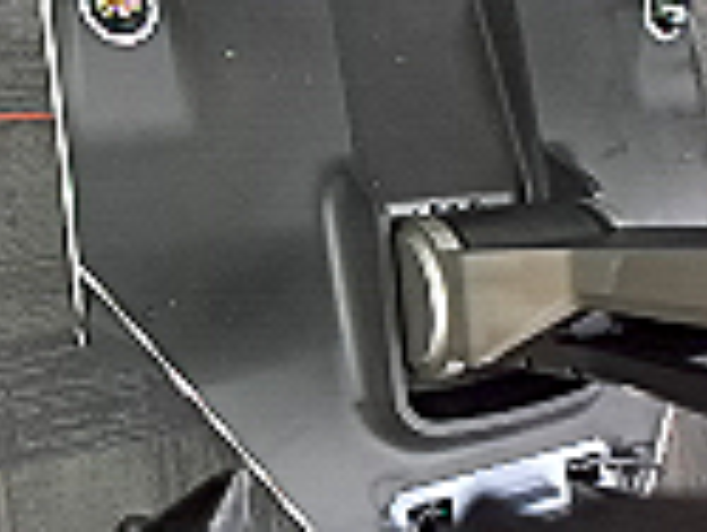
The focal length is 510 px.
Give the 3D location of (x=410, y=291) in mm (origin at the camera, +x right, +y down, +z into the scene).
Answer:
(41, 19, 380)

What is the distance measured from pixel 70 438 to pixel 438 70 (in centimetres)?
60.4

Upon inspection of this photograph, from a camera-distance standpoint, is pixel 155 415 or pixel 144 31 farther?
pixel 155 415

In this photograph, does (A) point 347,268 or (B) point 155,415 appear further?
(B) point 155,415

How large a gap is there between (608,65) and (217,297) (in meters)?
0.45

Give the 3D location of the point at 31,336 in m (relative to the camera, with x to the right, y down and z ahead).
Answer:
(-0.394, 0.087, 0.585)

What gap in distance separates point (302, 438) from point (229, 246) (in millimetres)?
159

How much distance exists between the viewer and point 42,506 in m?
0.59

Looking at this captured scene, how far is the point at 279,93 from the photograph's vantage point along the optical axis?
1.349ft

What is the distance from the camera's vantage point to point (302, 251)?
402mm

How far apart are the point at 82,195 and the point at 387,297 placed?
23.5cm

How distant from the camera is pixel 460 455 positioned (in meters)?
0.43

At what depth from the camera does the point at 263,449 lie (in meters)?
0.38

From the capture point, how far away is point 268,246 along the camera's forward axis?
393mm

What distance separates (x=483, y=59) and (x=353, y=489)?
427mm

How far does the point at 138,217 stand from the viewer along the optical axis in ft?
1.19

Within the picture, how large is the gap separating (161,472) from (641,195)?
65.2cm

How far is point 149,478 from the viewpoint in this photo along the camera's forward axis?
25.13 inches

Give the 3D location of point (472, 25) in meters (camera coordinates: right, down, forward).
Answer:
(0.120, -0.245, 0.535)

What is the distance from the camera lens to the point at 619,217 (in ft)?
1.71

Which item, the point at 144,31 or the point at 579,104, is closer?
the point at 144,31
